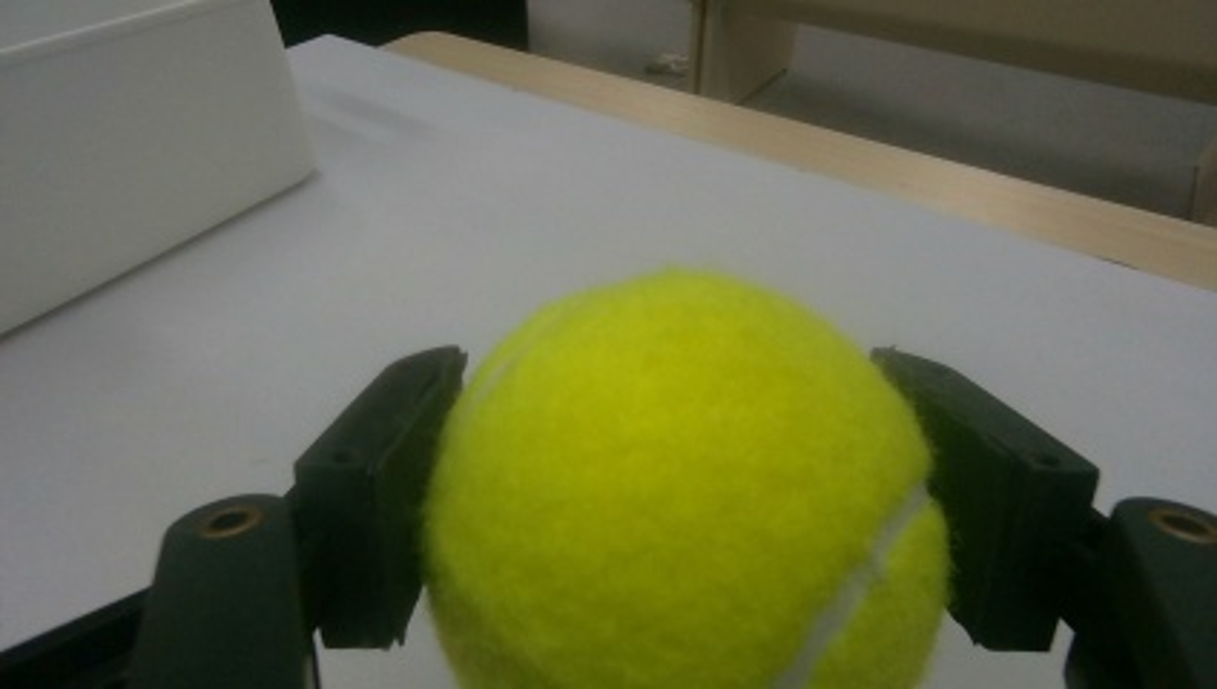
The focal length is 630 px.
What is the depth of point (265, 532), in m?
0.06
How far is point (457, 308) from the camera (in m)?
0.26
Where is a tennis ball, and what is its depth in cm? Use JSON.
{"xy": [687, 532], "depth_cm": 6.4}
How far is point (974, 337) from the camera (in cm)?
24.5
